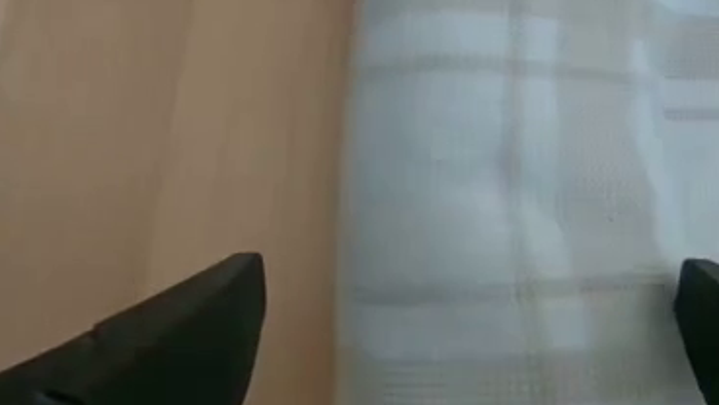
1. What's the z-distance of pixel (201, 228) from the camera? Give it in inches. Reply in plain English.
Pixel (201, 228) is at a depth of 6.1 inches.
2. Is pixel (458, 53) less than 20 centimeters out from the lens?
yes
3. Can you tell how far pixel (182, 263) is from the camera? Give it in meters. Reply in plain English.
Looking through the camera, pixel (182, 263) is about 0.154 meters away.
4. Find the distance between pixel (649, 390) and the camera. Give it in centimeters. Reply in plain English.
The estimated depth of pixel (649, 390) from the camera is 11.1 centimeters.
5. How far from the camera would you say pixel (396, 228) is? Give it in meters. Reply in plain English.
The distance between the lens and pixel (396, 228) is 0.117 meters.
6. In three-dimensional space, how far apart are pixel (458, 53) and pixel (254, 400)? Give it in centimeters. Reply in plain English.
Going straight from pixel (458, 53) to pixel (254, 400) covers 8.8 centimeters.
